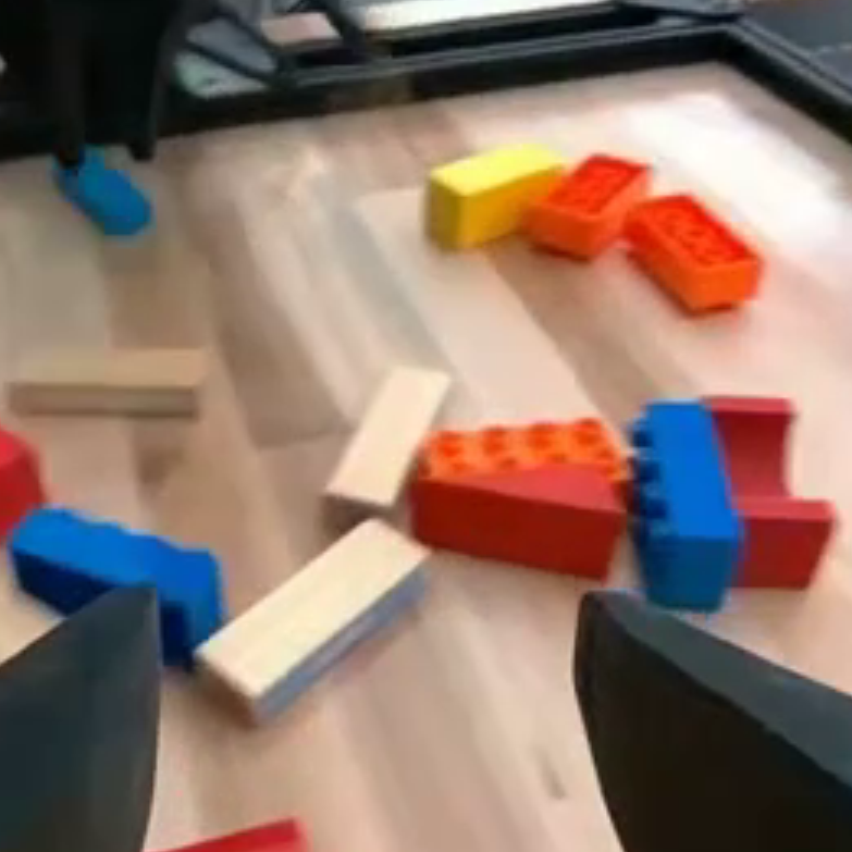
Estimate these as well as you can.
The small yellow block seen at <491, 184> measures 40 mm across.
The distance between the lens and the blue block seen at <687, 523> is 312 mm.
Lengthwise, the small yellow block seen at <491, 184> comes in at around 68 mm.
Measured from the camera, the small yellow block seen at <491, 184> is 491 mm away.
